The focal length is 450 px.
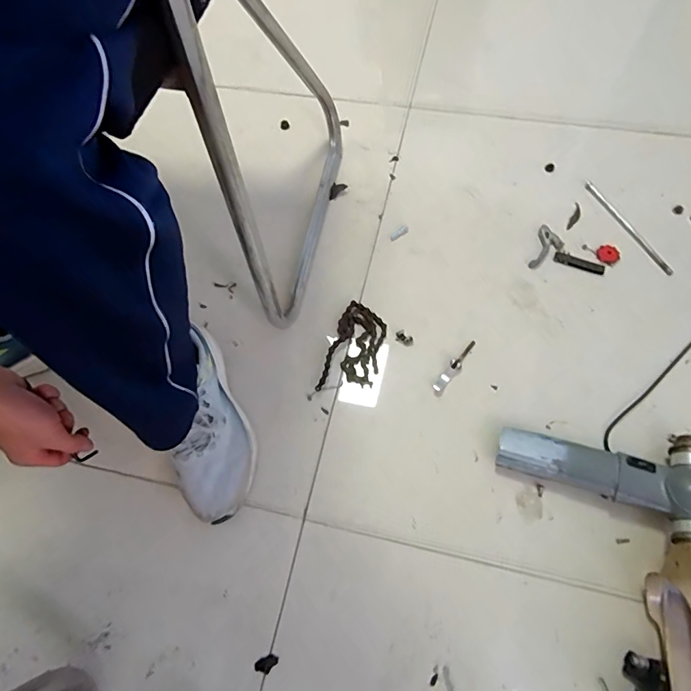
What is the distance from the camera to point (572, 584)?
0.53 meters

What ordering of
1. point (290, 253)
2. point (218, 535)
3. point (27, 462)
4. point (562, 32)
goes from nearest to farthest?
point (27, 462) → point (218, 535) → point (290, 253) → point (562, 32)

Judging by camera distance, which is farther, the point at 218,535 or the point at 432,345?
the point at 432,345

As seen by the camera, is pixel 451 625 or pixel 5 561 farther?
pixel 5 561

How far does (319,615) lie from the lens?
0.54 meters

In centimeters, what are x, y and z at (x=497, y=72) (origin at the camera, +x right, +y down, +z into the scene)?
(62.8, -112.4, 184.6)

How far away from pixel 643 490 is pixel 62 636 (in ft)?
2.37

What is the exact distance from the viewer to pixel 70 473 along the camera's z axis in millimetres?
622

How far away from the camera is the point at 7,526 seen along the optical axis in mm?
603

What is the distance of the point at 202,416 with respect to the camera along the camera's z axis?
54.7cm

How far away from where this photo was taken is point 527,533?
21.98 inches

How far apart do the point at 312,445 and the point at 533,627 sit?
0.34 m

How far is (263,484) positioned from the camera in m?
0.60

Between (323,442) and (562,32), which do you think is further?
(562,32)

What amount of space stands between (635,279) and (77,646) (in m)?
0.92

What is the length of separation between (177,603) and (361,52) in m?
2.07

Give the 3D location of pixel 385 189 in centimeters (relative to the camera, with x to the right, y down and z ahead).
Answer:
(7.3, -28.5, 81.7)

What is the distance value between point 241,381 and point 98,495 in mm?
243

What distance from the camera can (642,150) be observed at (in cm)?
83.2

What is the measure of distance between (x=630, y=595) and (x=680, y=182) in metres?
0.68

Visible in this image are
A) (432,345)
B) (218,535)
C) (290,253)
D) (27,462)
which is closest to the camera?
(27,462)

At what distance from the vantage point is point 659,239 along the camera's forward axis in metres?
0.73

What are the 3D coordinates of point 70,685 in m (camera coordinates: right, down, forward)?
(-0.270, 0.335, 0.440)
